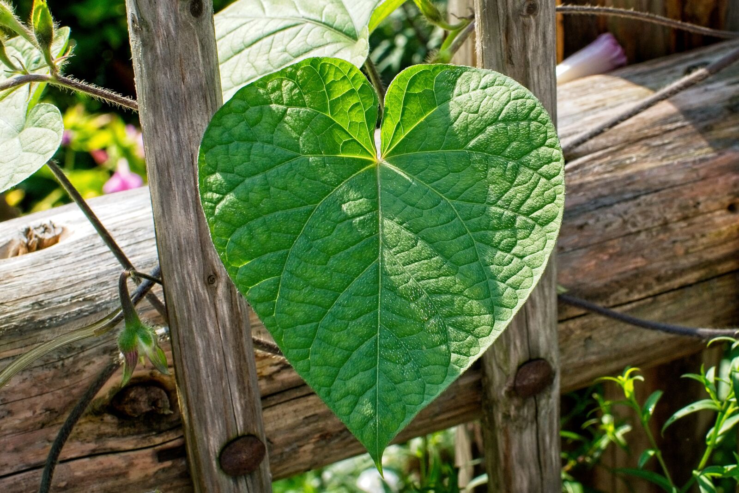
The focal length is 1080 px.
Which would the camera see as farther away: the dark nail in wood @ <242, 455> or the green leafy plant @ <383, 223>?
The dark nail in wood
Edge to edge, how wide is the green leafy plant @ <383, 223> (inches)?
4 in
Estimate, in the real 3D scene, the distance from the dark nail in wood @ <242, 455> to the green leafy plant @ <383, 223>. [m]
0.11 m
